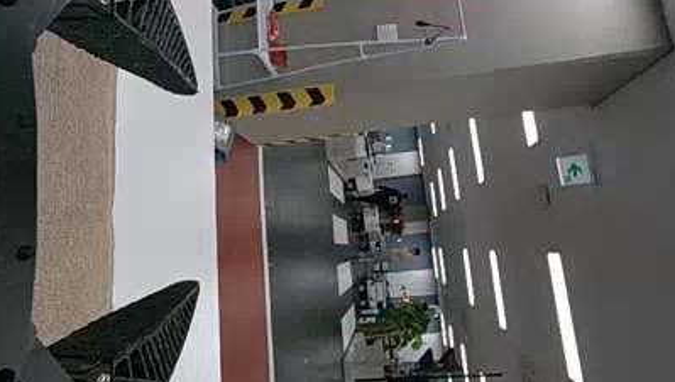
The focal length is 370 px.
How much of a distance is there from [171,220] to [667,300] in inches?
115.61

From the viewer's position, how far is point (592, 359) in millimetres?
3200

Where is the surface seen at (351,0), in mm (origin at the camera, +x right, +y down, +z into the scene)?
(85, -1206, 2298)

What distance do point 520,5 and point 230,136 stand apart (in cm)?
188.9

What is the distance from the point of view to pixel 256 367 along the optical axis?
273.9 cm

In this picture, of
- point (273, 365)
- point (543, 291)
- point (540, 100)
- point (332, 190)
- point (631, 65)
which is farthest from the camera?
point (332, 190)

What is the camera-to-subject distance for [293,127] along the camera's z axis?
270.5cm

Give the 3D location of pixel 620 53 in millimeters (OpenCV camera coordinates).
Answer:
(1573, -769, 1989)

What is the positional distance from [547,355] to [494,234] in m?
2.095

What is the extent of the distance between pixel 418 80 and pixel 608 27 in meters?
1.085

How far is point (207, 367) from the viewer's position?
491 millimetres

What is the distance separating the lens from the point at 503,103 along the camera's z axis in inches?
101.40

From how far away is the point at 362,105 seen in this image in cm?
240.8

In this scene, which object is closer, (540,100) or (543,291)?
(540,100)

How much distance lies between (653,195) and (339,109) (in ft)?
6.705

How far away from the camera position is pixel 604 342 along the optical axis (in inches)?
117.47

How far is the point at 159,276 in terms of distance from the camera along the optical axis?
0.415 meters

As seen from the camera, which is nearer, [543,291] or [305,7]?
[305,7]

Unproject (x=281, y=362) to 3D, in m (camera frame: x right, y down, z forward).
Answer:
(-0.499, 1.536, 3.303)

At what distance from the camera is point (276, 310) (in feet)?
10.870

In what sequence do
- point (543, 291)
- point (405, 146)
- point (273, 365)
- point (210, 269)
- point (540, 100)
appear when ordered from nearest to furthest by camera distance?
point (210, 269) → point (540, 100) → point (273, 365) → point (543, 291) → point (405, 146)

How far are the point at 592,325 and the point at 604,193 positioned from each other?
1.228 metres
